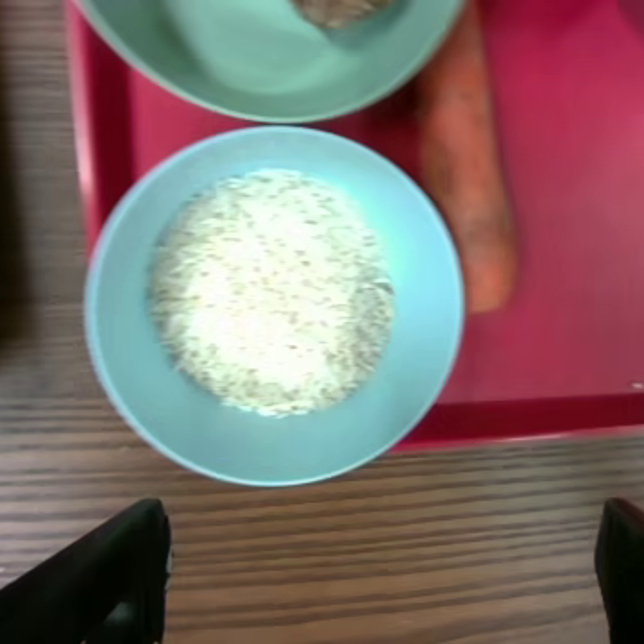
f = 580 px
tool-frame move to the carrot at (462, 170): right 2.6 cm, then up 3.1 cm, then forward 13.6 cm
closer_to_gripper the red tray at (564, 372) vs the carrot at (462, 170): the carrot
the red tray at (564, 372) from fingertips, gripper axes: right 8.3 cm, then down 6.9 cm, then forward 16.5 cm
